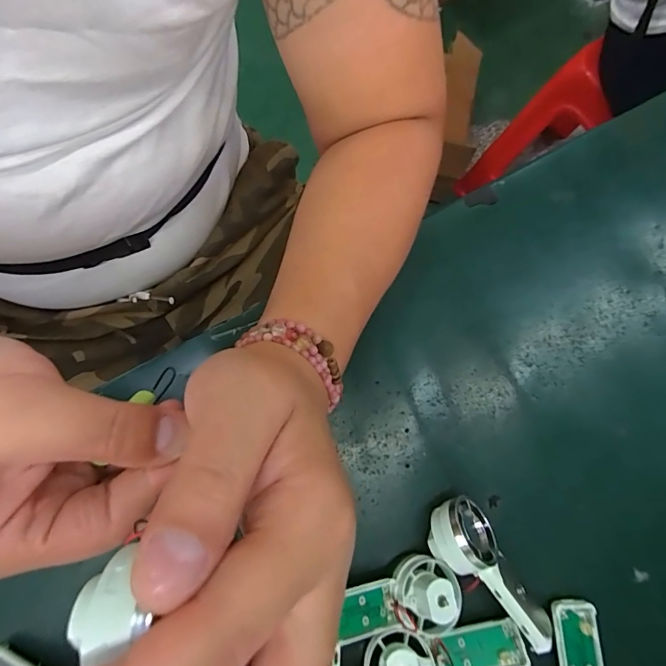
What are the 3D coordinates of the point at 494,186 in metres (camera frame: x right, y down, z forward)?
(0.132, -0.120, 0.350)

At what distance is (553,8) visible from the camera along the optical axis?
4.611ft

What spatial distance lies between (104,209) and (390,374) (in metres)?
0.234

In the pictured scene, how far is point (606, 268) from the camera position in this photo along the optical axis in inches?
13.21

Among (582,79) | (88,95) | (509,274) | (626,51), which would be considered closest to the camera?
(88,95)

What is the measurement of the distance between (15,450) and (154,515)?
68 millimetres

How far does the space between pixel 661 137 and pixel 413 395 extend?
31.8 cm

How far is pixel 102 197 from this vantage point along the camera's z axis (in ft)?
0.952

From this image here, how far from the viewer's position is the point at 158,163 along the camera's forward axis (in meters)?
0.306

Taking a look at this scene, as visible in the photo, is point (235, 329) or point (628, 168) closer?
point (235, 329)

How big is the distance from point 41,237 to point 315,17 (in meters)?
0.228

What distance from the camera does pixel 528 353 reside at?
0.321m

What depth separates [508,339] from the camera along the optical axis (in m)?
0.323

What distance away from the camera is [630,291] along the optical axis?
33.4 centimetres

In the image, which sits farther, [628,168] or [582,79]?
[582,79]

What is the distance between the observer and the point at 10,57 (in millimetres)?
195

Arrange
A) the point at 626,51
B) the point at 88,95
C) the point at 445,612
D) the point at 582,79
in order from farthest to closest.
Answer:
the point at 582,79
the point at 626,51
the point at 445,612
the point at 88,95

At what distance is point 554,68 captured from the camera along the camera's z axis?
57.02 inches

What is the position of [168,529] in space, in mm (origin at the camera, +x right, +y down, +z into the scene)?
(-44, 52, 118)

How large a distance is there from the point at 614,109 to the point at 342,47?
0.694 metres

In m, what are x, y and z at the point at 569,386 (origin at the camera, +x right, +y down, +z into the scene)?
(0.170, 0.037, 0.318)

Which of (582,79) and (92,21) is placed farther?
(582,79)

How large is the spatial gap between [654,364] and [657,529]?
112 mm
